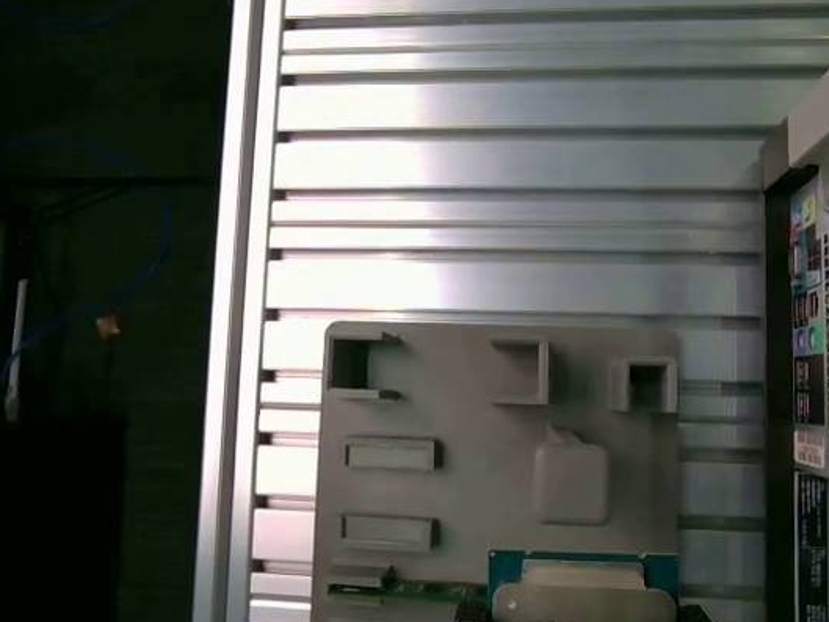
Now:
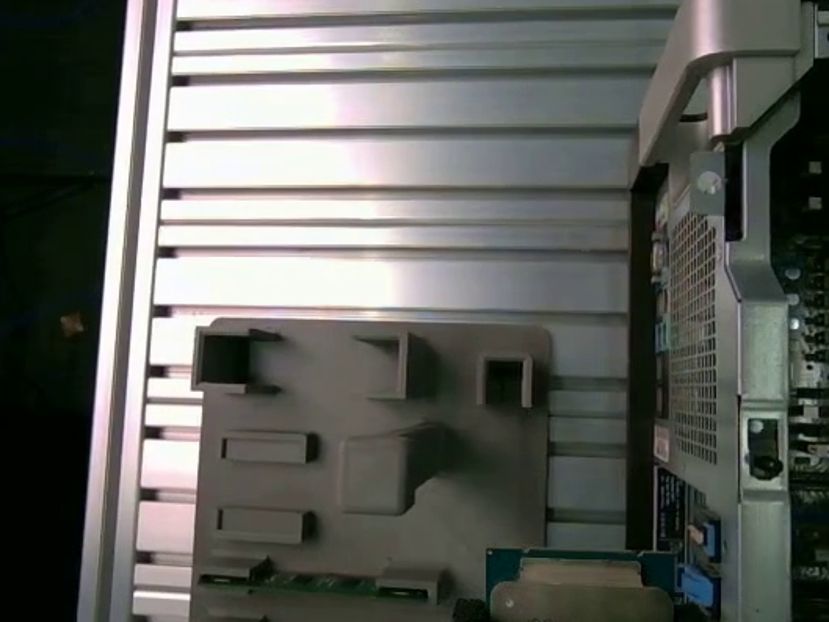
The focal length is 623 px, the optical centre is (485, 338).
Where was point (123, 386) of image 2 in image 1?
[235, 390]
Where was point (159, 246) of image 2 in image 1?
[270, 248]
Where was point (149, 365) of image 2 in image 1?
[261, 370]
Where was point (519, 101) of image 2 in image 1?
[641, 101]
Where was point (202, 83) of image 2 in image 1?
[311, 82]
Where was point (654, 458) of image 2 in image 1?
[795, 464]
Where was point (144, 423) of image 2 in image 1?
[258, 429]
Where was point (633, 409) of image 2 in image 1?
[771, 414]
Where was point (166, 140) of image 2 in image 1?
[276, 140]
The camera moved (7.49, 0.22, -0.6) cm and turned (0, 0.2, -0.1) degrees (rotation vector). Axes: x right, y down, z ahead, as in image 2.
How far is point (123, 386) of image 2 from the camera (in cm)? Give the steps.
Match in image 1: (235, 390)
Lens distortion: small
Corrected for the turn = (235, 390) rotated by (0, -0.2, 0.1) degrees = (232, 390)
Shift in x = 232 - 123 = 109 px
Pixels from centre = 232 - 485 = -253 px
Depth = (focal length * move right - pixels from centre * move ahead) / shift = (623 * 7.49 - (-253) * (-0.6)) / 109 = (4666.27 - 151.8) / 109 = 4514.47 / 109 = 41.4 cm
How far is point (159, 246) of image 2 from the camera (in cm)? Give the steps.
Match in image 1: (270, 248)
Lens distortion: small
Corrected for the turn = (270, 248) rotated by (0, -0.2, 0.1) degrees = (268, 248)
Shift in x = 268 - 159 = 109 px
Pixels from centre = 268 - 485 = -217 px
Depth = (focal length * move right - pixels from centre * move ahead) / shift = (623 * 7.49 - (-217) * (-0.6)) / 109 = (4666.27 - 130.2) / 109 = 4536.07 / 109 = 41.6 cm
